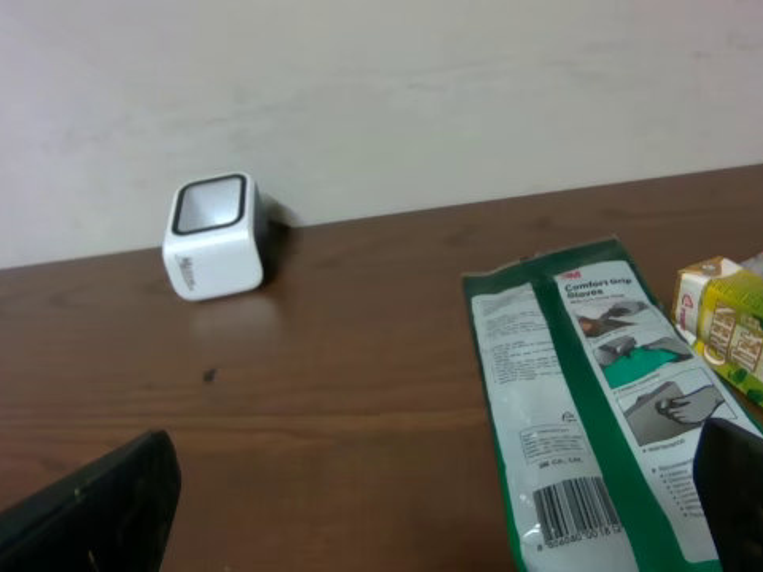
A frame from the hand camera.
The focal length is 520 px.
end effector approach offset of the white barcode scanner:
39.3 centimetres
jaw tip to the green-and-white package at (606,394) distance:
24.0 centimetres
lateral correction for the white barcode scanner:
left
